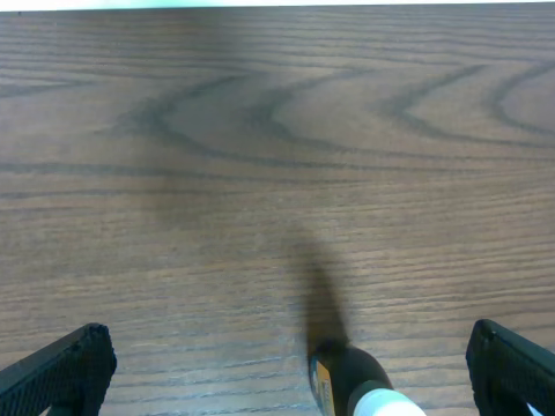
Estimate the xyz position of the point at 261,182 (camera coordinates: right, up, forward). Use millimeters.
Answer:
(-12, 20, 290)

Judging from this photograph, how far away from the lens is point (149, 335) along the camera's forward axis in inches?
10.09

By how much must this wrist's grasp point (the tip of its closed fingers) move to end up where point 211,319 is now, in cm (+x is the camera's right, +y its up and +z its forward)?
(-4.7, -4.4, 16.8)

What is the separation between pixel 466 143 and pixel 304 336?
0.691 ft

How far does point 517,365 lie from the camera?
0.075 metres

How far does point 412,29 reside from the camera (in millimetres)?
341

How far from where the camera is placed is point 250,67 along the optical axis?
312 millimetres

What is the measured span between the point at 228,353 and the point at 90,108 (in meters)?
0.210

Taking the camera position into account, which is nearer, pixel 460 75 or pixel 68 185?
pixel 68 185

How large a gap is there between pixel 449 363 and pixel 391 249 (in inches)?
3.68

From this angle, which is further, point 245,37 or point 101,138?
point 245,37

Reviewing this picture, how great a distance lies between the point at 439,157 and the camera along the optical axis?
0.312 metres

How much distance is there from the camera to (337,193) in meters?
0.295

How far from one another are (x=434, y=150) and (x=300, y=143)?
11.4 cm

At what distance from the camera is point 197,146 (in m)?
0.291

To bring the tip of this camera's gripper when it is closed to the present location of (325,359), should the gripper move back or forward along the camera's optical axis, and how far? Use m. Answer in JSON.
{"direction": "forward", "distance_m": 0.140}

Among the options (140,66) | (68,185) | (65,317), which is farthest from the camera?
(140,66)

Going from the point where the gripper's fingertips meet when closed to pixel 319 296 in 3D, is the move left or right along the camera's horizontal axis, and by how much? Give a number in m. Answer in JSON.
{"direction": "right", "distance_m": 0.031}

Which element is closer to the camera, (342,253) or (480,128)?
(342,253)

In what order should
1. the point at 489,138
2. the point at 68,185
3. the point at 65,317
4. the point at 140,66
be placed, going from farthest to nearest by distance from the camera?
the point at 489,138, the point at 140,66, the point at 68,185, the point at 65,317

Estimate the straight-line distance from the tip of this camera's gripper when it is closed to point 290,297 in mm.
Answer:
180

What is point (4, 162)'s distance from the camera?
0.272m

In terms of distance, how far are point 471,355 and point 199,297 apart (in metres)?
0.202

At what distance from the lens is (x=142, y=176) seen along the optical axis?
0.281 metres

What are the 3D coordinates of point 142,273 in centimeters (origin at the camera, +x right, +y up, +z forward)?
(-9.5, -4.6, 26.5)

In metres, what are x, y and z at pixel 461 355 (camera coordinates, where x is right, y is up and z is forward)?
(0.138, -0.110, 0.277)
